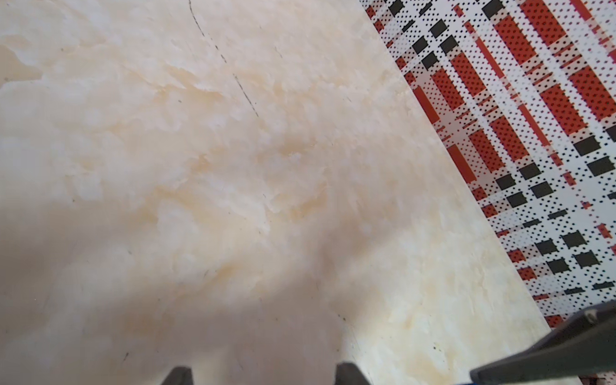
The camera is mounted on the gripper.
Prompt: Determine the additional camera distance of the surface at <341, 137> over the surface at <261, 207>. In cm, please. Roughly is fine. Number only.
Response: 11

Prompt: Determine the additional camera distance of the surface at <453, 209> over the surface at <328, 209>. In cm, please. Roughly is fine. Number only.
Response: 16

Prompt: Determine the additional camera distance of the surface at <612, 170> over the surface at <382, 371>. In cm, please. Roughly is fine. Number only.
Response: 24

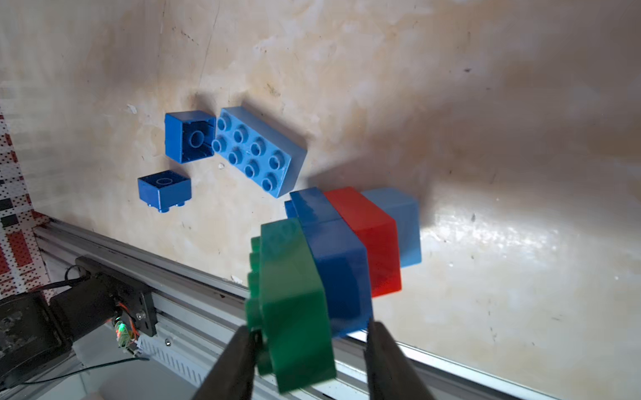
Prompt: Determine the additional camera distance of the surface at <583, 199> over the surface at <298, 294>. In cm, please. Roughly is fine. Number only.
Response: 5

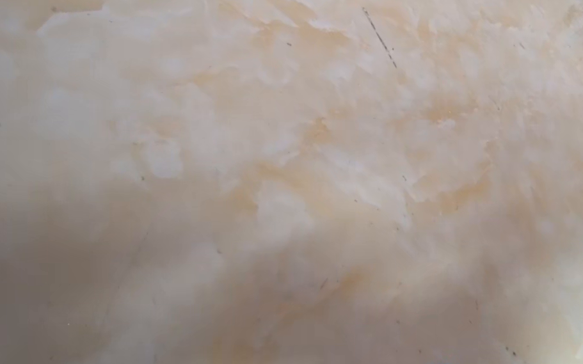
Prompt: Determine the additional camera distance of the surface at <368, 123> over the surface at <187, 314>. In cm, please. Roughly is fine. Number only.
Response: 7

